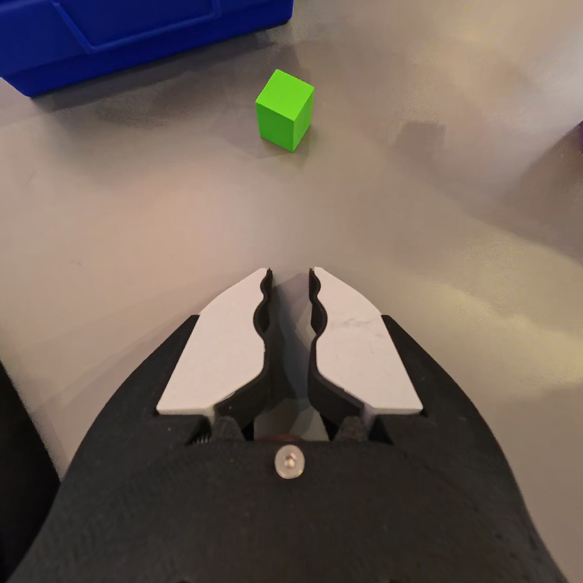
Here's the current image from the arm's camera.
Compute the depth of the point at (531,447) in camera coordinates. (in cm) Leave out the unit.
13.5

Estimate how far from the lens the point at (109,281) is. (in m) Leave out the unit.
0.143

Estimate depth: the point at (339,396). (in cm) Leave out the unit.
6.6

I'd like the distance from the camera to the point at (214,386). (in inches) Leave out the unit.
2.7

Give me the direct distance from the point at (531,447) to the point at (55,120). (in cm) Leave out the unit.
34.7

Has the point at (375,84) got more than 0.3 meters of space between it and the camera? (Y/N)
N

